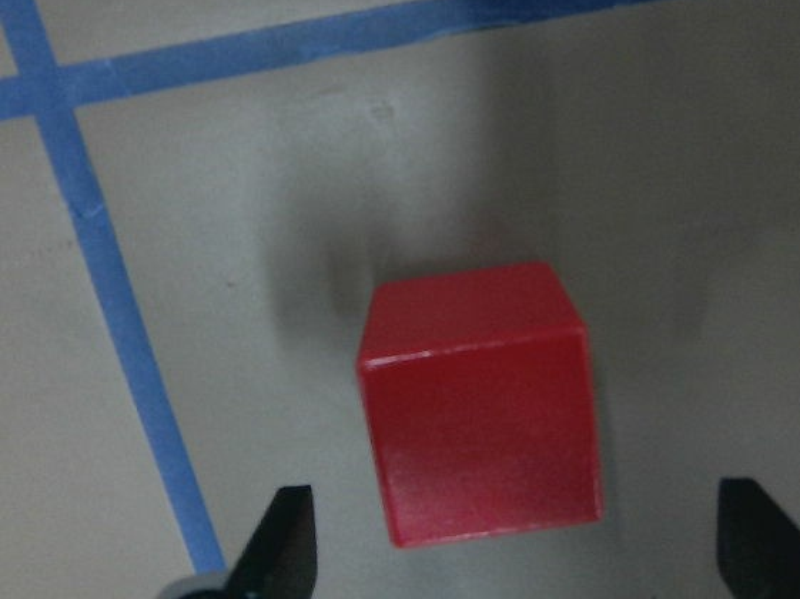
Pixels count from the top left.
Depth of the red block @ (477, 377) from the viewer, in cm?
14.0 cm
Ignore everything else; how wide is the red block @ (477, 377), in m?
0.048 m
